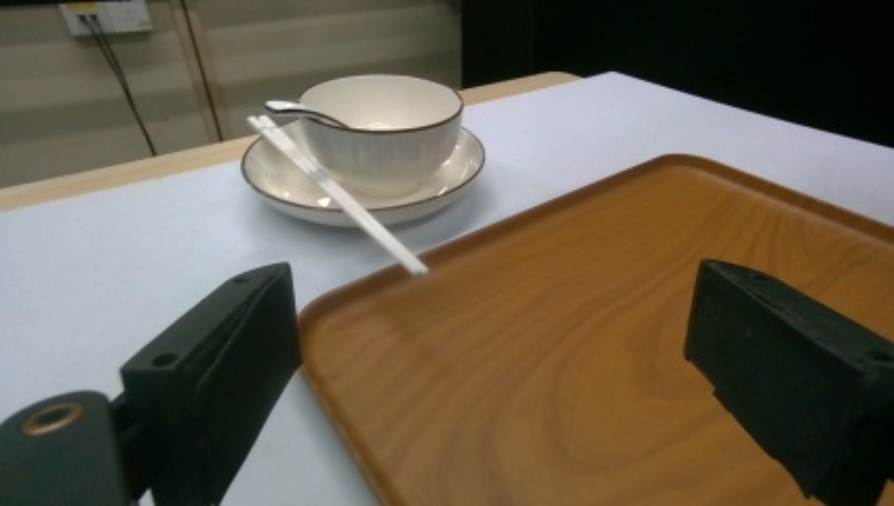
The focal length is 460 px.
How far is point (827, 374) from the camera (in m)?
0.063
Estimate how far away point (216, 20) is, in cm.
130.0
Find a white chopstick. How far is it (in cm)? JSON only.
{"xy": [329, 184], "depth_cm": 29.6}
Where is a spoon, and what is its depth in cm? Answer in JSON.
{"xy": [277, 106], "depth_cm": 26.6}
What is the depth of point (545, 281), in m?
0.274
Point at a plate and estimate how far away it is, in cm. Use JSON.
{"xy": [281, 184], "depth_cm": 35.1}
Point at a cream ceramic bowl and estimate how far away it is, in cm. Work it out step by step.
Pixel: (382, 152)
Endpoints: (306, 134), (456, 134)
Apparent size = 456 - 306 = 150 px
True size ≈ 9.8 cm
Depth = focal length * true size / apparent size = 460 * 9.8 / 150 = 30.1 cm
